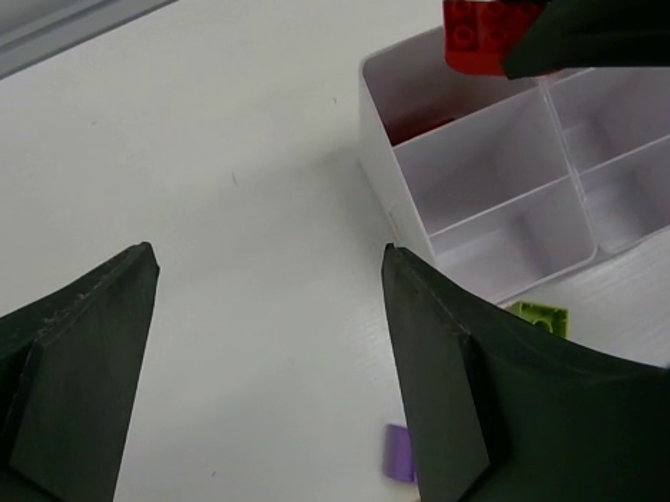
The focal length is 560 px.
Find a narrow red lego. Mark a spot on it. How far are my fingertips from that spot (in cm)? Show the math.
Where the fingertips would meet: at (266, 257), depth ≈ 14.9 cm
Narrow red lego: at (481, 29), depth ≈ 27.0 cm
Forward = object depth − fingertip depth = 27.0 − 14.9 = 12.1 cm
Right of the fingertips ≈ 9.9 cm
Down from the fingertips ≈ -9.5 cm
Straight-line distance = √(forward² + right² + down²) = √(12.1² + 9.9² + (-9.5)²) = 18.3 cm
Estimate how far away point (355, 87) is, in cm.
45.5
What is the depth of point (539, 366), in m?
0.07
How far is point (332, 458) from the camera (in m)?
0.37
